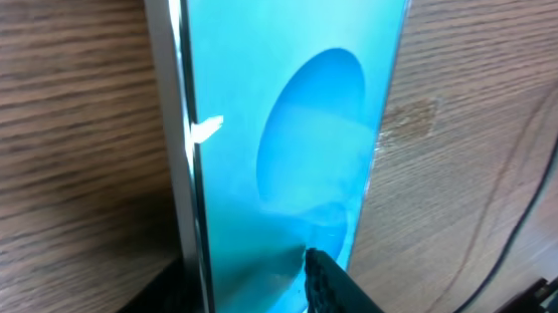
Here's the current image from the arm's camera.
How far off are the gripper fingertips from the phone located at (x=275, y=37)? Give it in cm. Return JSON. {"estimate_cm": 6.4}
